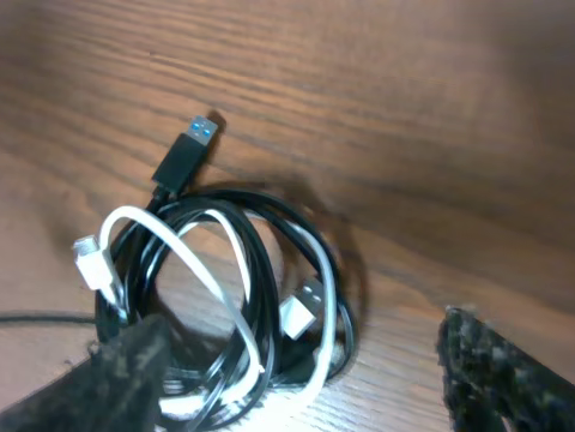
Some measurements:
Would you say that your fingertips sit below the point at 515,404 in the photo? no
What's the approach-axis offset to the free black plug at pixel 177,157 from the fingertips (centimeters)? 11.1 cm
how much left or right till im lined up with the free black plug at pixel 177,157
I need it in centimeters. 6.0 cm left
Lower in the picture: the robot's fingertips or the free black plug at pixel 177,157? the robot's fingertips
